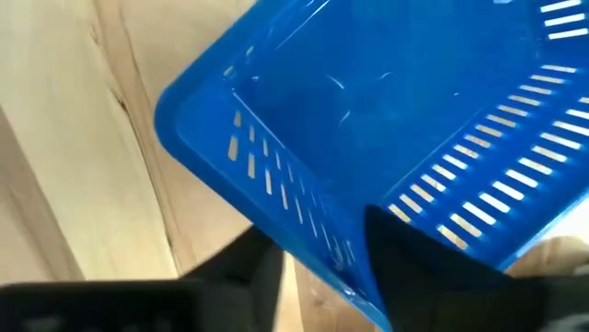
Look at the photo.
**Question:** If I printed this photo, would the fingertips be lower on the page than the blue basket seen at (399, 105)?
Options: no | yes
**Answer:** yes

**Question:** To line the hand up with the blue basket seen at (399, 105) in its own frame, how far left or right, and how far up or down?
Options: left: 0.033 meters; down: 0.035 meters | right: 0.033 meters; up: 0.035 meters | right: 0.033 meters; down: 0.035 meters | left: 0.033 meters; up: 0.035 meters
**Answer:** right: 0.033 meters; up: 0.035 meters

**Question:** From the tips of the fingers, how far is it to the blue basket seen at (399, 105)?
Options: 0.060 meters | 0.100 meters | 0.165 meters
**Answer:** 0.060 meters

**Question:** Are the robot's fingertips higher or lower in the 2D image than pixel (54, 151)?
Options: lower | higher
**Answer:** lower

